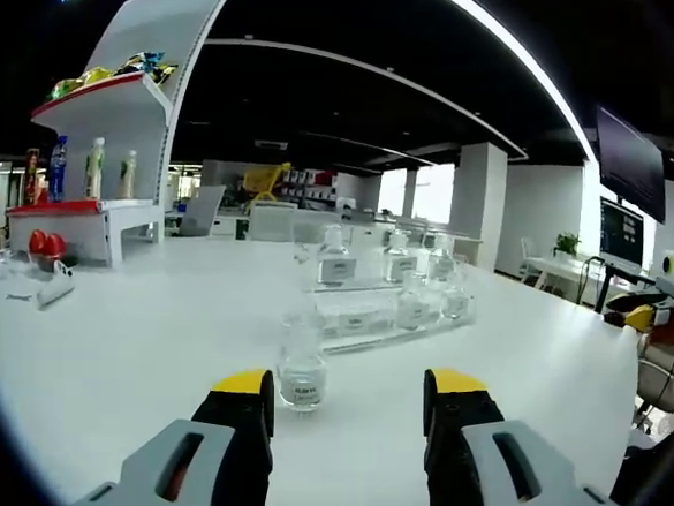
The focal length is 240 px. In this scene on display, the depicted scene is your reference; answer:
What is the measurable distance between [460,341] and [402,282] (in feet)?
0.454

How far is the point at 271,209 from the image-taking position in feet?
3.593

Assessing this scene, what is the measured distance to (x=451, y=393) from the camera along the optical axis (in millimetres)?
69

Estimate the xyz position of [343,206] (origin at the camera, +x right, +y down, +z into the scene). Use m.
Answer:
(0.150, -1.019, 5.329)

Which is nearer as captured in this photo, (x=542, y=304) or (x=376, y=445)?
(x=376, y=445)

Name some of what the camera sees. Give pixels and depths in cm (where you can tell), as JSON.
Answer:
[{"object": "white table", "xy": [122, 342]}, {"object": "lone reagent bottle", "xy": [303, 368], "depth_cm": 18.3}, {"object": "reagent rack", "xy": [376, 316], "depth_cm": 31.9}]

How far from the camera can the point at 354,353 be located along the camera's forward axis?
0.979 ft

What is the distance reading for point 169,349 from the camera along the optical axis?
0.754ft

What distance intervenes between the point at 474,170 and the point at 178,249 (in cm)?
462.7

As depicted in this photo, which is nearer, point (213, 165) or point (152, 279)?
point (152, 279)

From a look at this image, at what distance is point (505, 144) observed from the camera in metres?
3.467

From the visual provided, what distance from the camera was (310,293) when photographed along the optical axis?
1.051ft

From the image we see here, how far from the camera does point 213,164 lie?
5206mm

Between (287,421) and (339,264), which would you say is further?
(339,264)

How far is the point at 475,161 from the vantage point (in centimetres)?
377.8

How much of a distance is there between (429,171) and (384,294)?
5398 mm

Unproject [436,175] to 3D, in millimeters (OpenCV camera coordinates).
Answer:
(2187, -1720, 4903)

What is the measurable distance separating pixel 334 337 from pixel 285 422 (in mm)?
139
